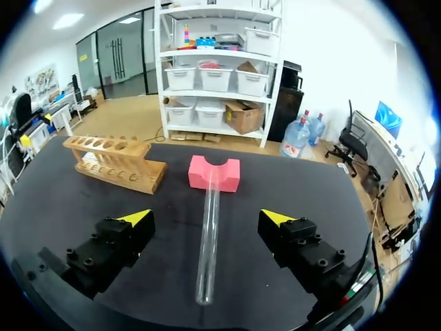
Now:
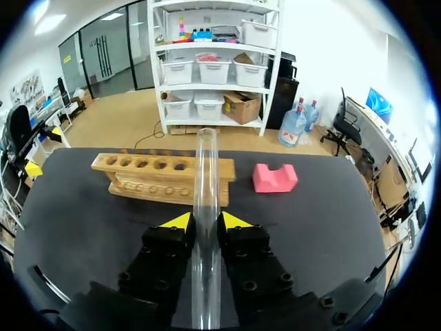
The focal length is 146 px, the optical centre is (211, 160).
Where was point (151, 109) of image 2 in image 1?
[157, 114]
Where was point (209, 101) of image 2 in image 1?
[210, 109]
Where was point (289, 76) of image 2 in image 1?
[294, 86]
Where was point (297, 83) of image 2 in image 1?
[302, 94]
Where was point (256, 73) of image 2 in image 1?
[257, 81]
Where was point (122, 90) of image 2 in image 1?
[134, 94]
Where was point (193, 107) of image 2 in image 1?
[194, 113]
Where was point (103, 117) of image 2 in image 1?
[111, 117]
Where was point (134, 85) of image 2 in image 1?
[145, 90]
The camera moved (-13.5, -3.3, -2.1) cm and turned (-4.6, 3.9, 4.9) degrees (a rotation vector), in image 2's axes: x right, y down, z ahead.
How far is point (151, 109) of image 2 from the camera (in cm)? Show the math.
Match in image 1: (157, 114)
Lens distortion: too large to triangulate
Depth by eye ≈ 209.7 cm
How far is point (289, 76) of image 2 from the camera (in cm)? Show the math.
Match in image 1: (294, 86)
Lens distortion: too large to triangulate
Depth by eye ≈ 131.3 cm
